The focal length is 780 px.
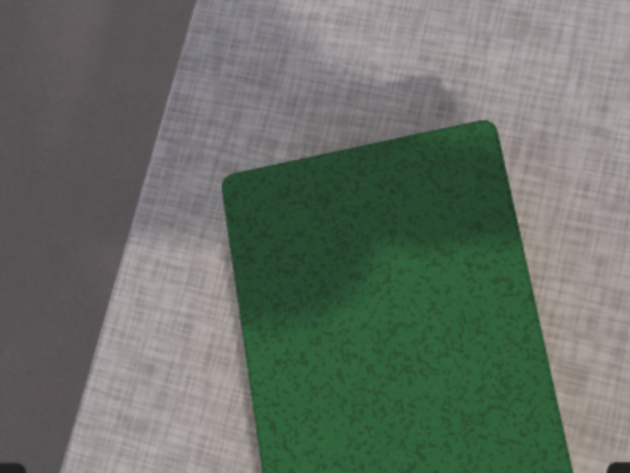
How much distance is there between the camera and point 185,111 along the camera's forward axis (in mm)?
241

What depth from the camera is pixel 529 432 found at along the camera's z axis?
0.174 metres

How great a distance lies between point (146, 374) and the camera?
22.9cm

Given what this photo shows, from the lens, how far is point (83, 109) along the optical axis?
3.286ft

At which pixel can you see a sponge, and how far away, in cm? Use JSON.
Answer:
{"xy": [401, 378], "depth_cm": 18.1}

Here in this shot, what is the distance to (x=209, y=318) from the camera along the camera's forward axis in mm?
228

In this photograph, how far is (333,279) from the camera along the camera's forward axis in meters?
0.188

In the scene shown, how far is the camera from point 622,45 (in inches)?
8.71

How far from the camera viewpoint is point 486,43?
0.228 meters
